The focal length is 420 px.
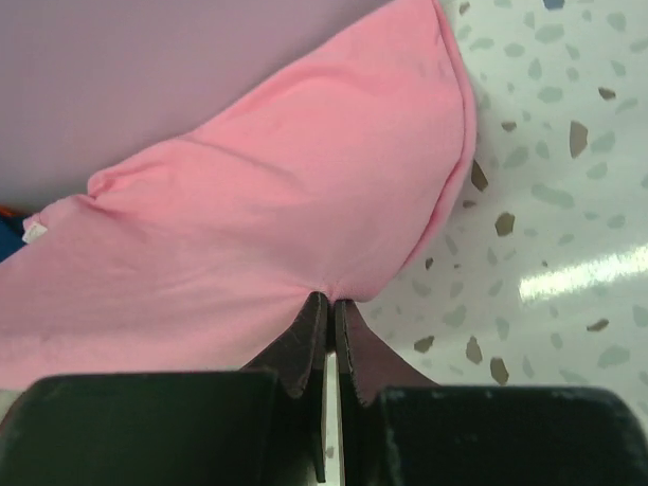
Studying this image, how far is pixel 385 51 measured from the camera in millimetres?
375

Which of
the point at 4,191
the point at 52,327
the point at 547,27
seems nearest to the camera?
the point at 547,27

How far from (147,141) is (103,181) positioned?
0.244ft

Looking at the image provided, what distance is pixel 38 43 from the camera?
14.69 inches

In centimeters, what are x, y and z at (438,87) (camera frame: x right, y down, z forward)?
(9.4, -12.8, 34.1)

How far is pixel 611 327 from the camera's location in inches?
10.81

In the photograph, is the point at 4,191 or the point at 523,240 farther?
the point at 4,191

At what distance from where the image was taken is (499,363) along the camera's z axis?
0.308 metres

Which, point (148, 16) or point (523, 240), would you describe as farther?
point (148, 16)

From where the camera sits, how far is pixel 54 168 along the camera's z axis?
0.550 meters

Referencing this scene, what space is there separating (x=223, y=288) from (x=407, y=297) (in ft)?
0.555

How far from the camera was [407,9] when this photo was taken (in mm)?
375

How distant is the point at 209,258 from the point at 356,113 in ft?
0.632

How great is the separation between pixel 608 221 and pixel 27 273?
58.9cm

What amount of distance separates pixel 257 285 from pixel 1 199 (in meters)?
0.464

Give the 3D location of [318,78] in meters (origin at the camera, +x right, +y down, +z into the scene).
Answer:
(-0.005, -0.157, 0.402)

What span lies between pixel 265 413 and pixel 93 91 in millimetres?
494

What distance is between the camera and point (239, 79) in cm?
46.5

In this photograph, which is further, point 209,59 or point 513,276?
point 209,59

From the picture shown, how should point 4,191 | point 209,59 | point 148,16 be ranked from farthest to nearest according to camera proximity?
point 4,191
point 209,59
point 148,16

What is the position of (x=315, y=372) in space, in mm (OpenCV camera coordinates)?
(-2, 25, 80)

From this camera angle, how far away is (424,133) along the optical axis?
330 mm

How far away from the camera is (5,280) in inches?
19.65
